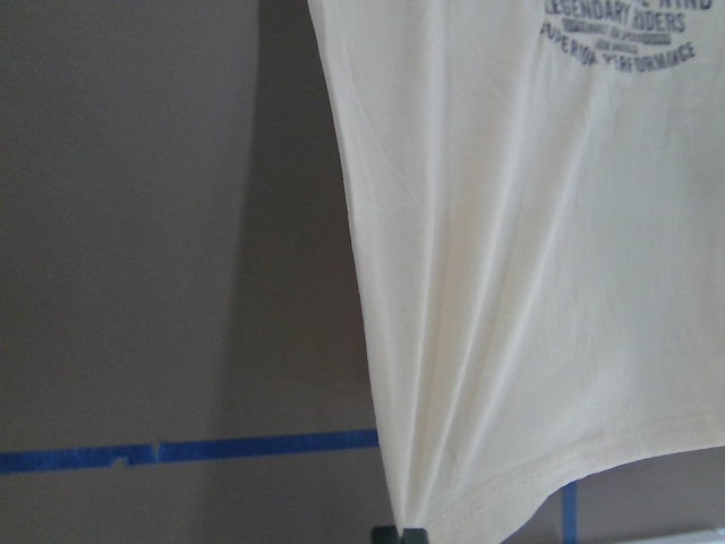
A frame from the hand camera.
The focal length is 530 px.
closest to cam between the point at (x=556, y=515) and the point at (x=224, y=324)?
Answer: the point at (x=224, y=324)
how far away is the point at (x=47, y=247) from the camera in this shot
Answer: The point at (x=47, y=247) sits about 28.4 cm away.
What's the distance from my viewpoint to the point at (x=256, y=482)?
Answer: About 30.9 cm.
For the log: distance between the point at (x=37, y=523) and the point at (x=256, y=482)?
Answer: They're about 11.6 cm apart.
Compute the depth of the point at (x=42, y=229) in camera coordinates.
Answer: 28.3 cm.
